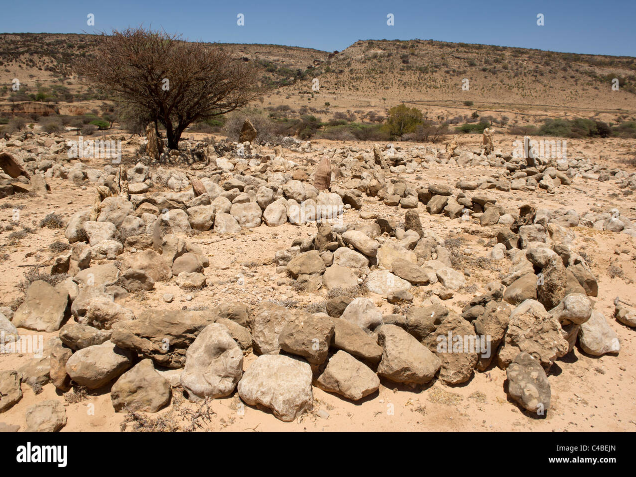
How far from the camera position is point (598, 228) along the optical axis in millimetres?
7200

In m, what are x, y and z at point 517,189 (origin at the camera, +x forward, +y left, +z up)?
(10.42, -5.27, 1.29)

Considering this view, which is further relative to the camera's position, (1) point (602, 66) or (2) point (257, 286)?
(1) point (602, 66)

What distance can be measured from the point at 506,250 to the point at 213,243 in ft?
15.1

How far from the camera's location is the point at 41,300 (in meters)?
4.13

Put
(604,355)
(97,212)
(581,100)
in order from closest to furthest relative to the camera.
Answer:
1. (604,355)
2. (97,212)
3. (581,100)

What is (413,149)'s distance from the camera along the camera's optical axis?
15338 millimetres

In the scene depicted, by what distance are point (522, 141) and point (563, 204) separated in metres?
9.39

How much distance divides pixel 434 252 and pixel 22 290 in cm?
546

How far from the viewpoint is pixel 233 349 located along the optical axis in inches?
130

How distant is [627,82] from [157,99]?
2146 inches

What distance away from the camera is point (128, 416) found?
117 inches

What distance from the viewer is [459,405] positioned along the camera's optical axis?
323 cm

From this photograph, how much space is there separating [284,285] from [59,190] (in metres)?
7.26

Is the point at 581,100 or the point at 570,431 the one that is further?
the point at 581,100

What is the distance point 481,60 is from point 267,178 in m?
51.0

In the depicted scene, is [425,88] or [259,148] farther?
[425,88]

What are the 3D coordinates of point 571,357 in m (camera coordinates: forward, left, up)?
(3.90, -2.51, -1.18)

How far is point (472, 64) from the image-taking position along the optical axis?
4869 cm

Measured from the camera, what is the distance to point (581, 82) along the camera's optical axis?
45.2 metres

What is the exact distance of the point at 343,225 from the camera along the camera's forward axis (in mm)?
6236

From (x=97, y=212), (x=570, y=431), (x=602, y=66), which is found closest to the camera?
(x=570, y=431)

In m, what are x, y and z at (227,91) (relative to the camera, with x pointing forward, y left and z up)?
(13.42, 3.09, 5.03)
